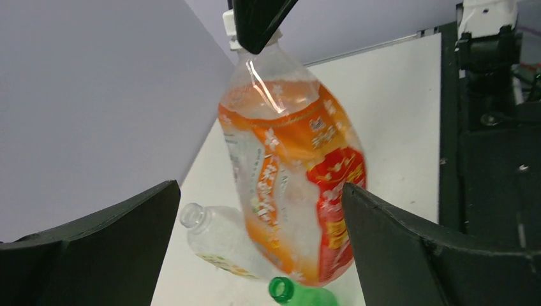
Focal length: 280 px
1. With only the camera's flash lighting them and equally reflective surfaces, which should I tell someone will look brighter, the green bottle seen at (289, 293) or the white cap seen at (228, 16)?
the white cap
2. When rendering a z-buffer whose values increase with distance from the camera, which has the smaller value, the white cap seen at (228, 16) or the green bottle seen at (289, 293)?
the white cap
